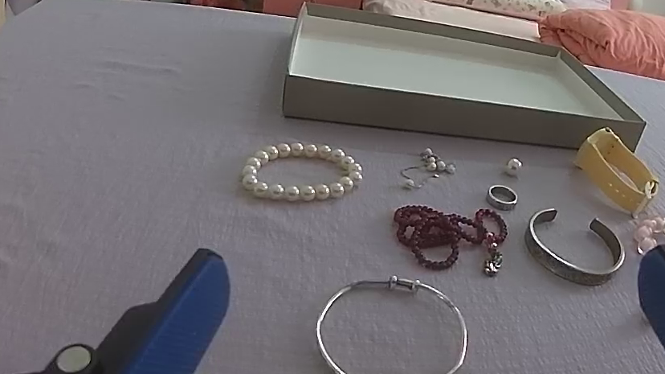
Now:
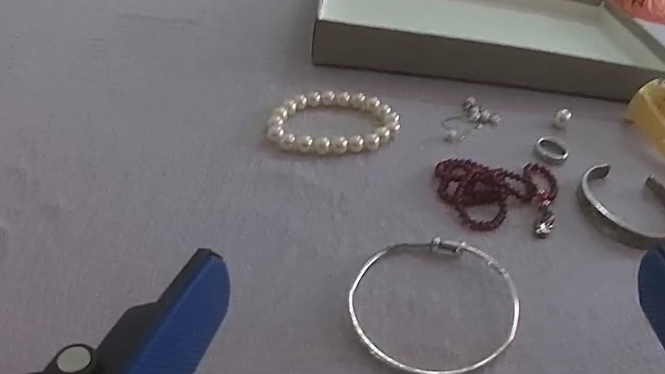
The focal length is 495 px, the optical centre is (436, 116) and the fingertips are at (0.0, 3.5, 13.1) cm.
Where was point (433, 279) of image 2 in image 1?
[391, 312]
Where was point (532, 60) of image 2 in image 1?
[488, 112]
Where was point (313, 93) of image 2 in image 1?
[284, 145]
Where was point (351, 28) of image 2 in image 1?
[319, 83]
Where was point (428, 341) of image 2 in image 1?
[387, 366]
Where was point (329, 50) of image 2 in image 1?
[298, 103]
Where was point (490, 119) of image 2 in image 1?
[446, 168]
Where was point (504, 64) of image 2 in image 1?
[462, 116]
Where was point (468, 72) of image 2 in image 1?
[428, 124]
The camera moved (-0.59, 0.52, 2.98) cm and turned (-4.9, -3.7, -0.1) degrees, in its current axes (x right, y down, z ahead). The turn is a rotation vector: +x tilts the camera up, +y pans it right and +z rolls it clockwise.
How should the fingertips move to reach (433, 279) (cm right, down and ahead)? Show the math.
Match in image 1: (391, 312)
Lens distortion: too large to triangulate
Depth by eye ≈ 20.8 cm
Right of the camera ≈ -0.1 cm
Down from the camera ≈ 7.1 cm
Offset = (right, down, depth) − fingertips = (-0.1, 7.1, 20.8) − (0.0, 3.5, 13.1) = (-0.1, 3.6, 7.7) cm
If I closed now, would that point be between the fingertips? no
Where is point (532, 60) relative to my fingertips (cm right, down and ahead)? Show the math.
Match in image 1: (488, 112)
Lens distortion: too large to triangulate
Depth by eye ≈ 36.6 cm
Right of the camera = (x − centre x) × depth ÷ focal length = (532 − 436) × 36.6 ÷ 495 = 7.1 cm
Down from the camera = (y − centre y) × depth ÷ focal length = (60 − 116) × 36.6 ÷ 495 = -4.1 cm
Offset = (right, down, depth) − fingertips = (7.1, -4.1, 36.6) − (0.0, 3.5, 13.1) = (7.1, -7.6, 23.5) cm
If I closed now, would that point be between the fingertips? no
